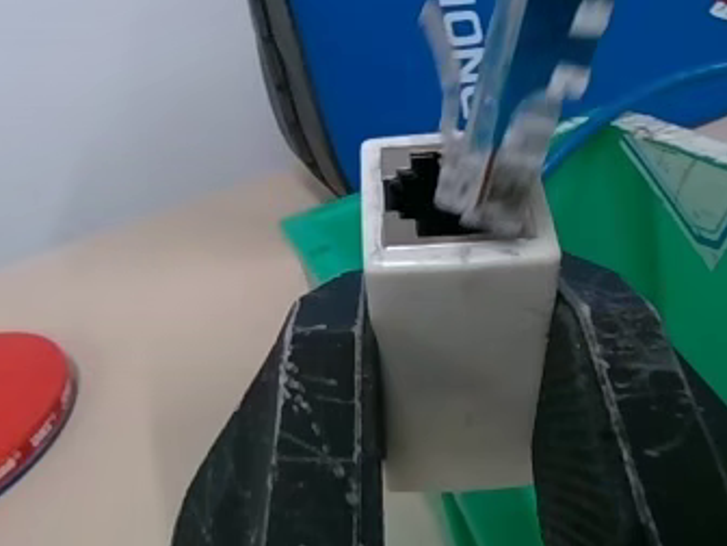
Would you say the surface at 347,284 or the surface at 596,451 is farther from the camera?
the surface at 347,284
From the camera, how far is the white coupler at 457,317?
approx. 0.079 m
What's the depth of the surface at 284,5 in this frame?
approx. 0.379 m
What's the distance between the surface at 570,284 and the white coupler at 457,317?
approx. 0.011 m
